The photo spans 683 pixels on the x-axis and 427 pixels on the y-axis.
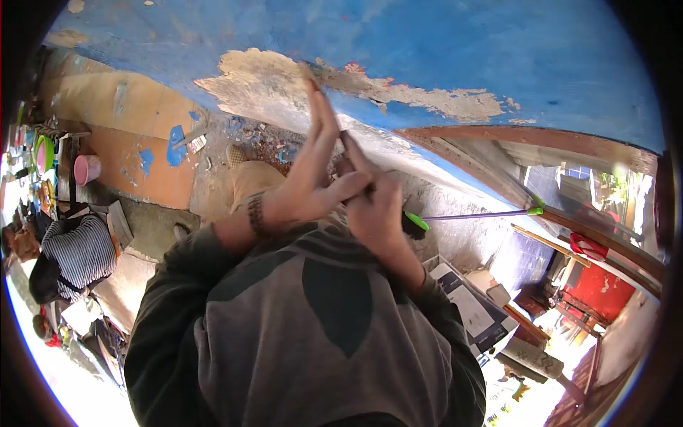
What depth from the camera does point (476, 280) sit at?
1814 millimetres

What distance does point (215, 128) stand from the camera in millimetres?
1013

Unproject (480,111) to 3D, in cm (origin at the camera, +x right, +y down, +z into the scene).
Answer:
(14.3, -9.4, 16.9)

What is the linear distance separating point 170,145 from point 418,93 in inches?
52.72

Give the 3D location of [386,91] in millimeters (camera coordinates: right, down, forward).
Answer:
(58, -134, 226)

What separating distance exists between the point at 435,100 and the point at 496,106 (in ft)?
0.235

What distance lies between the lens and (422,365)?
0.154 m

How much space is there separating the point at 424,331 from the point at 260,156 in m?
1.114

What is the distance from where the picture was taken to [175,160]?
1014 millimetres

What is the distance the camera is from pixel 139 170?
0.947 meters

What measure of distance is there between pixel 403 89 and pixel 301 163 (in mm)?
140

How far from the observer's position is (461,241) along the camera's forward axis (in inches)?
64.13

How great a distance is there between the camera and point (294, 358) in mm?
130

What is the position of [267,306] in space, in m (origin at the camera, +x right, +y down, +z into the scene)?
(-0.058, 0.083, 0.163)

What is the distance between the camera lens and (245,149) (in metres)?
1.075

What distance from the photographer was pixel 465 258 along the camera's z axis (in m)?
1.722
